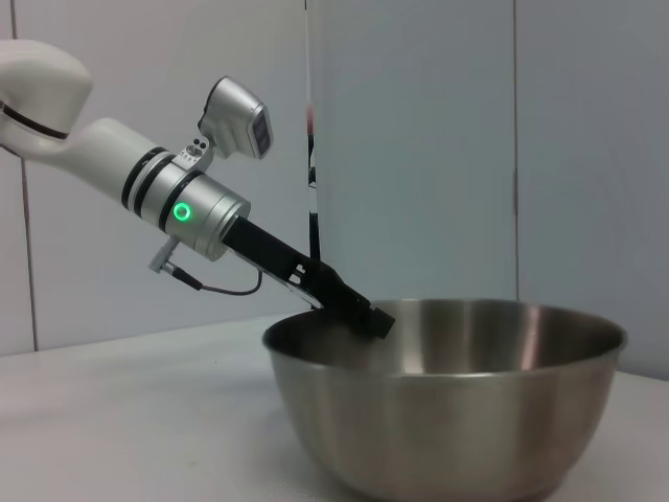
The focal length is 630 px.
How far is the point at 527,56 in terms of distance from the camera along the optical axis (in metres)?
0.675

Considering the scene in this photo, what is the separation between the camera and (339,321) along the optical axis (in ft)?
1.581

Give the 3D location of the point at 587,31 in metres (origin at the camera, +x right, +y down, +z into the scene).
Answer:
(0.238, -0.213, 0.618)

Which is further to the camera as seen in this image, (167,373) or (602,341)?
(167,373)

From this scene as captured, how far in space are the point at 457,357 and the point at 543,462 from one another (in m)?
0.161

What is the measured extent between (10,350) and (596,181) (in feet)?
2.280

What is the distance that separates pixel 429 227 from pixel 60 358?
476 mm

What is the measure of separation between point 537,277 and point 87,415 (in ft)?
1.543

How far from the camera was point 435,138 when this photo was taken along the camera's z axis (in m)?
0.791

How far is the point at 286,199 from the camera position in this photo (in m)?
0.981

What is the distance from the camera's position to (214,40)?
889mm

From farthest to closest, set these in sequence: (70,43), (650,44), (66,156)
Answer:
1. (70,43)
2. (650,44)
3. (66,156)

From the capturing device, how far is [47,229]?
78.7 centimetres

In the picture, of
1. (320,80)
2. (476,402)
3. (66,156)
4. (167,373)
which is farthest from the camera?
(320,80)

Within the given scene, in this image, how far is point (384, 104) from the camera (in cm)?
85.9

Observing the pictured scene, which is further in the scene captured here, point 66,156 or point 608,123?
point 608,123

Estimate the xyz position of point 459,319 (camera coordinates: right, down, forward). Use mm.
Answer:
(91, 52, 487)

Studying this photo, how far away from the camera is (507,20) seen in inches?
27.12

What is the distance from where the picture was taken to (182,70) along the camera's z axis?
2.841ft

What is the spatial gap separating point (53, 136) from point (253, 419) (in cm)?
26.7

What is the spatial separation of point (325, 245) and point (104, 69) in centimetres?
40.5

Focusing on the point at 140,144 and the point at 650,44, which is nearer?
the point at 140,144

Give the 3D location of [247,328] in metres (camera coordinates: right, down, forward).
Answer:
(-0.134, 0.108, 0.897)
